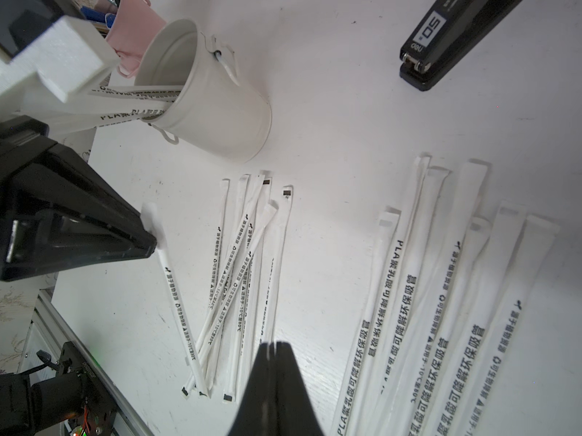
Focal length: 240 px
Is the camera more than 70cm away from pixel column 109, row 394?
no
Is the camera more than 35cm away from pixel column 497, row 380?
no
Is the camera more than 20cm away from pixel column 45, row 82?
no
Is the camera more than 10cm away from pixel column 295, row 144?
yes
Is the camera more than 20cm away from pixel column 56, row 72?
no
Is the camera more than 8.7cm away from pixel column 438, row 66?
yes
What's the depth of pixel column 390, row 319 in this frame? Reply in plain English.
The distance between the lens and pixel column 390, row 319 is 20.7cm.
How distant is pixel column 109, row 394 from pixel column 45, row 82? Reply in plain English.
The distance from pixel column 45, row 82 to pixel column 109, row 394 is 44.8cm.
